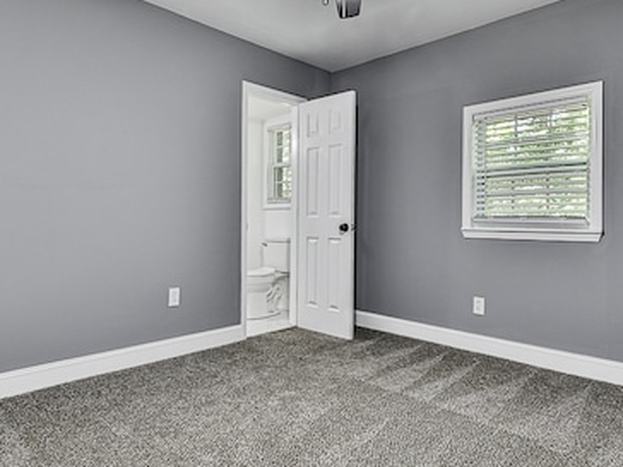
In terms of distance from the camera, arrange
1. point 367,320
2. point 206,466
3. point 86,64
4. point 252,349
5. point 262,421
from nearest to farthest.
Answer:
point 206,466 < point 262,421 < point 86,64 < point 252,349 < point 367,320

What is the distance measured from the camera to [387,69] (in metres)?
4.10

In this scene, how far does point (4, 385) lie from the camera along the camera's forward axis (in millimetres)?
2658

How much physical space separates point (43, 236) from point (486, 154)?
2.96 m

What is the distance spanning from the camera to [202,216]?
11.8ft

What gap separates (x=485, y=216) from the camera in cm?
352

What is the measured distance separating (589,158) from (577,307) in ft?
3.08

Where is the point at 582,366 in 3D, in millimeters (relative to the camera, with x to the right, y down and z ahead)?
(1693, 825, 3103)

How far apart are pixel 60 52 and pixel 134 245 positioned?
4.12 feet

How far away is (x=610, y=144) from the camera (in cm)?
295

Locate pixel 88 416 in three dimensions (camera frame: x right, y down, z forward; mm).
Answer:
(-1093, 889, 2430)

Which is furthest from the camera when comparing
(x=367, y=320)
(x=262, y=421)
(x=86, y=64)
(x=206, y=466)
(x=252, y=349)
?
(x=367, y=320)

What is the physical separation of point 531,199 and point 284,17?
2.11 metres

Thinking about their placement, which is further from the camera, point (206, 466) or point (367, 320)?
point (367, 320)

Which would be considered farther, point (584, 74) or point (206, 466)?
point (584, 74)

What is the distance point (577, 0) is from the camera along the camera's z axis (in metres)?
3.05

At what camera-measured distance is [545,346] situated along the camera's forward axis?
327cm

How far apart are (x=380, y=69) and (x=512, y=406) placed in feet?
9.28

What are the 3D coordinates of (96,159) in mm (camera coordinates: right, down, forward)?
(-1335, -464, 2997)

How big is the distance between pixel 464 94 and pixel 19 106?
2.95 m

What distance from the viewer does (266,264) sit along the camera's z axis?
5.29 meters

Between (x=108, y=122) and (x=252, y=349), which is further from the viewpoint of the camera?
(x=252, y=349)

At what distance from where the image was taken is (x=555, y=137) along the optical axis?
3.18 metres
